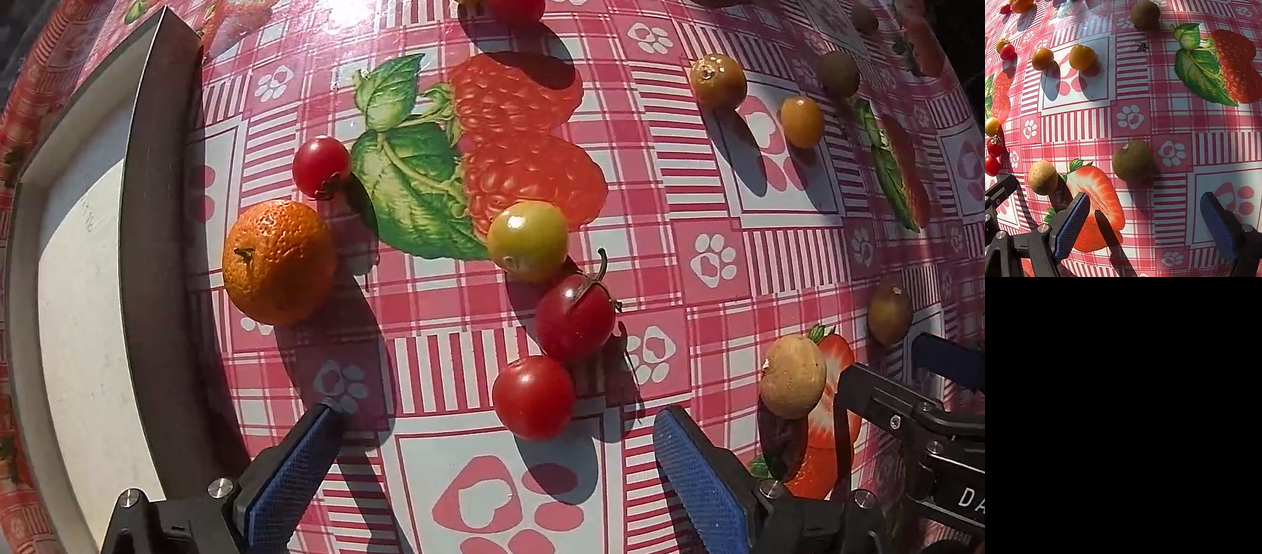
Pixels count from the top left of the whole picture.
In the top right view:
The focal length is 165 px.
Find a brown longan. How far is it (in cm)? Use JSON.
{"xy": [1132, 161], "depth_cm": 9.7}
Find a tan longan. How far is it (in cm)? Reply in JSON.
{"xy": [1043, 173], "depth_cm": 10.5}
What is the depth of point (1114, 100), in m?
0.119
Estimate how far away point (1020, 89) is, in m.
0.127
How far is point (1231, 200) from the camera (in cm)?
11.4
